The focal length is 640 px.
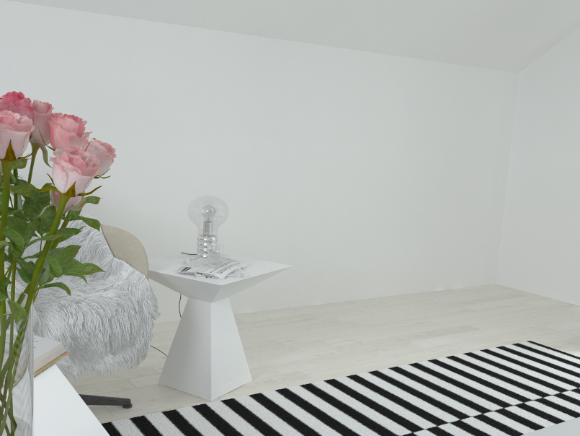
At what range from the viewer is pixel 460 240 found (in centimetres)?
484

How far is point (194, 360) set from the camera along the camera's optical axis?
2.60 meters

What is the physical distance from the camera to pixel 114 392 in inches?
101

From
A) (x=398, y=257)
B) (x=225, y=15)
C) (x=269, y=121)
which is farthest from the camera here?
(x=398, y=257)

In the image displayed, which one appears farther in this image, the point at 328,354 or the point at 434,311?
the point at 434,311

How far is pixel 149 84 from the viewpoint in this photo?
11.0 ft

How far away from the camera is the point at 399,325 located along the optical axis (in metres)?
3.80

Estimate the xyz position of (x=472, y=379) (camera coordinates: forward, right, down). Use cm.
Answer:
(297, 84, 74)

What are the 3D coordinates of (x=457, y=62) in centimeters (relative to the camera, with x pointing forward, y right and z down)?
(455, 116, -108)

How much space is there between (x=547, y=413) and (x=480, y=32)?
2581mm

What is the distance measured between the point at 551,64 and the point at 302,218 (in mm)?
2220

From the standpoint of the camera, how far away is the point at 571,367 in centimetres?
323

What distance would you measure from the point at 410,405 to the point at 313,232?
163cm

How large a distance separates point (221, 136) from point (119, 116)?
1.98 feet

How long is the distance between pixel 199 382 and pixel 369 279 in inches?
80.5

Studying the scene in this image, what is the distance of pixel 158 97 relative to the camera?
133 inches

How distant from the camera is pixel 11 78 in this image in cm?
297

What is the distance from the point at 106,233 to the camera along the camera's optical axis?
250cm

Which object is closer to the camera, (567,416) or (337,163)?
(567,416)

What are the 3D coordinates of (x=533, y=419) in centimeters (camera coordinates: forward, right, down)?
(257, 97, 80)

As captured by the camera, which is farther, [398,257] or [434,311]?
[398,257]

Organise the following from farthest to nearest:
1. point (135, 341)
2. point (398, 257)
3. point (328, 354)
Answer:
1. point (398, 257)
2. point (328, 354)
3. point (135, 341)

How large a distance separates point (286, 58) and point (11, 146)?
320cm
